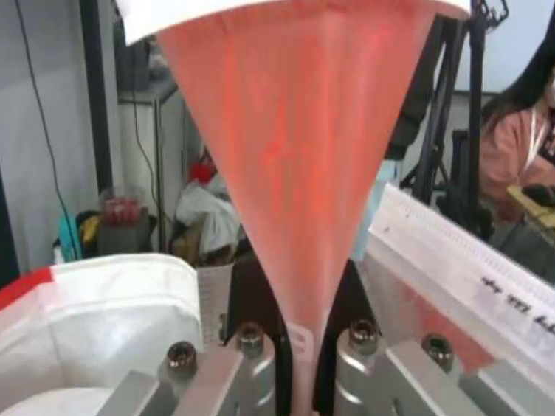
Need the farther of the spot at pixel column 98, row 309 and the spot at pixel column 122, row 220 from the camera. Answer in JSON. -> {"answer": "spot at pixel column 122, row 220"}
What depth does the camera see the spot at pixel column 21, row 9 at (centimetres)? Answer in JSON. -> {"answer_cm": 83.7}
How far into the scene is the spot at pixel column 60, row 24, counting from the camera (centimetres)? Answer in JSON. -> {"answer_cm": 98.8}
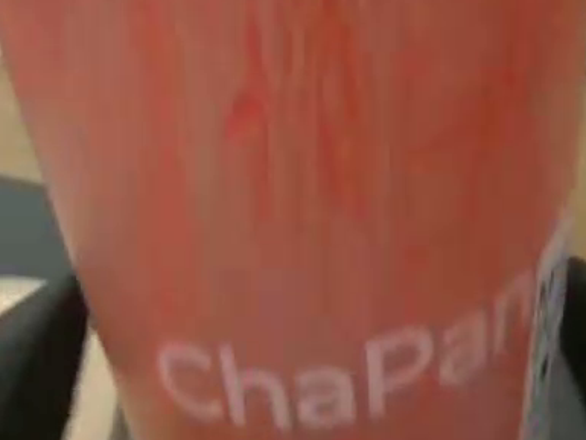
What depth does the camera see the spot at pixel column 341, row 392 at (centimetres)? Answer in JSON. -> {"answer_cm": 8.1}
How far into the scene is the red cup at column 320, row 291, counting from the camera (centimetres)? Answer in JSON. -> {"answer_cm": 7.5}
